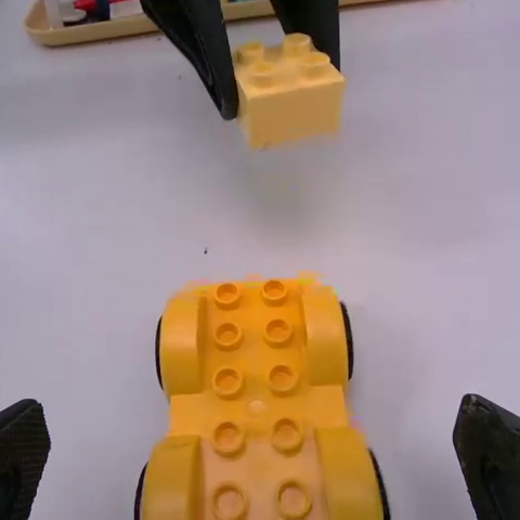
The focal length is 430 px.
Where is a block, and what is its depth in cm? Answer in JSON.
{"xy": [289, 81], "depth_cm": 13.2}
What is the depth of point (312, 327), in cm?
12.5
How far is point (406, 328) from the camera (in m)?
0.158
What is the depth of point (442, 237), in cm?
18.5
